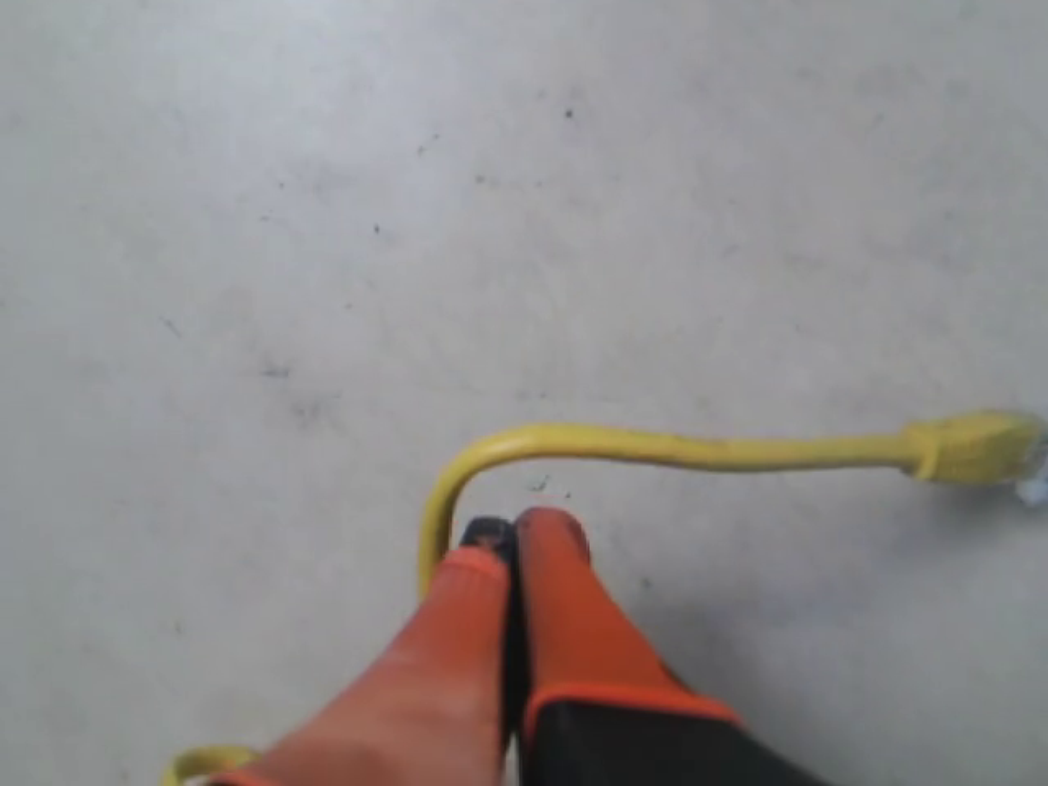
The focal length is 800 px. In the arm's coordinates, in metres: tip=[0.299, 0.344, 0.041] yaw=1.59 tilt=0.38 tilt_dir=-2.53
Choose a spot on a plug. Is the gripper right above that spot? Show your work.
Plug: pixel (981, 444)
Going straight down, the gripper lands at: (566, 499)
Offset right in the picture: about 0.074 m
Offset up in the picture: about 0.018 m
Picture right, in the arm's axes = (cos(yaw), sin(yaw)) = (cos(1.59), sin(1.59)) = (-0.019, 1.000)
Picture up, in the arm's axes = (-sin(yaw), cos(yaw)) = (-1.000, -0.019)
Move = offset right * picture right + offset up * picture up = 0.074 * (-0.019, 1.000) + 0.018 * (-1.000, -0.019) = (-0.019, 0.074) m
New position = tip + move = (0.299, 0.344) + (-0.019, 0.074) = (0.280, 0.418) m
Distance to move = sqrt((-0.019)^2 + 0.074^2) = 0.076 m
Lined up (within 0.02 m)? 0.076 >= 0.02, so no
